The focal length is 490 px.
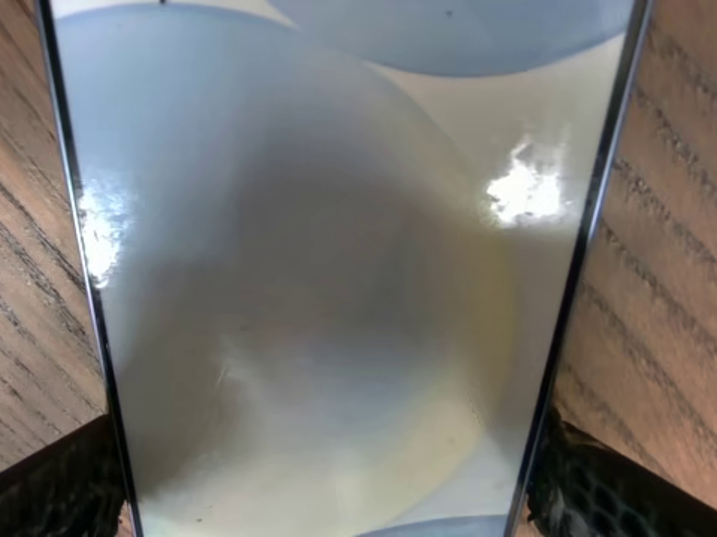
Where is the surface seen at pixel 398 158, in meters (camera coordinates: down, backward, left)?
(-0.016, -0.070, -0.006)

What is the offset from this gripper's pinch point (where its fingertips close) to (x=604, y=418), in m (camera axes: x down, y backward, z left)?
(-0.004, -0.002, -0.053)

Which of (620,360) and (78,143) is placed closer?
(78,143)

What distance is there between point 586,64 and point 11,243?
0.306 feet

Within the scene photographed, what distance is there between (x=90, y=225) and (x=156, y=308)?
0.052ft

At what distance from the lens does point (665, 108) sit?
7.5 cm

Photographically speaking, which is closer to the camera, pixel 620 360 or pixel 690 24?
pixel 690 24

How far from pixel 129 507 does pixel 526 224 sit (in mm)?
90

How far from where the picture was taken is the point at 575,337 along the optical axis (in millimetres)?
89

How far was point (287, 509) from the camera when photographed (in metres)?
0.092

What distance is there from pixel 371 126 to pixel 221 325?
39mm

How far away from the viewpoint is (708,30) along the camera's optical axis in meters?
0.071

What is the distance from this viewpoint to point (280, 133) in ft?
0.222

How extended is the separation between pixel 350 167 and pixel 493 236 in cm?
2.5

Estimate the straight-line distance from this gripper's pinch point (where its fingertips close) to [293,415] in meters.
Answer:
0.015

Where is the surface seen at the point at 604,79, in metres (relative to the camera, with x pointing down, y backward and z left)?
(-0.027, -0.069, -0.034)

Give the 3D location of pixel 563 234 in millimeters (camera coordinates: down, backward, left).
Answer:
(-5, -77, -32)

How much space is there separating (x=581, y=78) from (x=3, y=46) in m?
0.082

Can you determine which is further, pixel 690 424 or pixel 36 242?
pixel 690 424

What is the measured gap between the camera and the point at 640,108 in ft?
0.244

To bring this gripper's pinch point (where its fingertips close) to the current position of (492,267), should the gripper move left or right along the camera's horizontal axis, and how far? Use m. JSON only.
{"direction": "right", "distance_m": 0.026}

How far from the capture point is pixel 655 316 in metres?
0.089

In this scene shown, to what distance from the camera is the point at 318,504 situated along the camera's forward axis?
0.091m

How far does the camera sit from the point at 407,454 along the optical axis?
88mm
